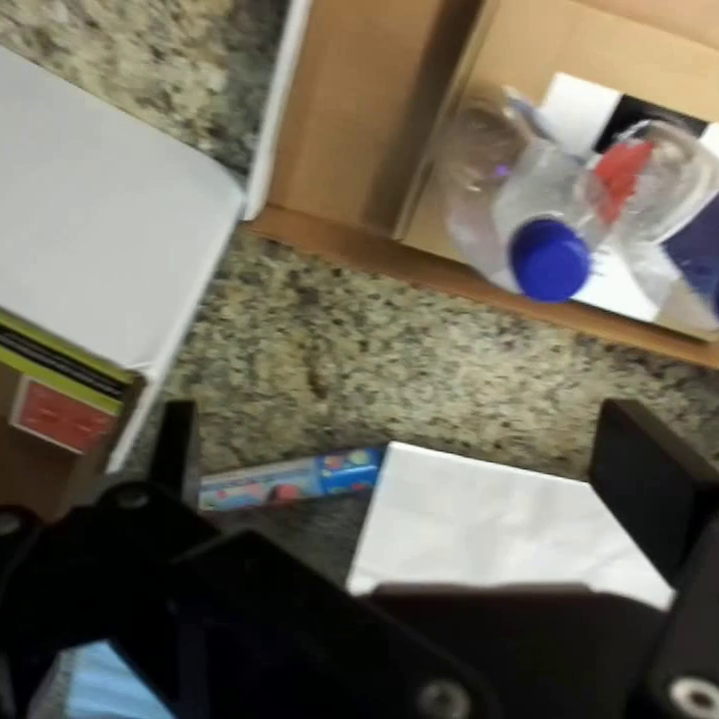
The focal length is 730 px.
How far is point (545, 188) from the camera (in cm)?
44.4
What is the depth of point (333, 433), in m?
0.623
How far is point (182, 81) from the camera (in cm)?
47.8
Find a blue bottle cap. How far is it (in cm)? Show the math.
Location: (551, 261)
Opposite edges: (550, 219), (550, 302)
Span in the image = 302 - 219 = 83 px
Physical span ≈ 3.4 cm
Distance = focal length × physical span / span in the image = 730 × 3.4 / 83 = 29.9 cm
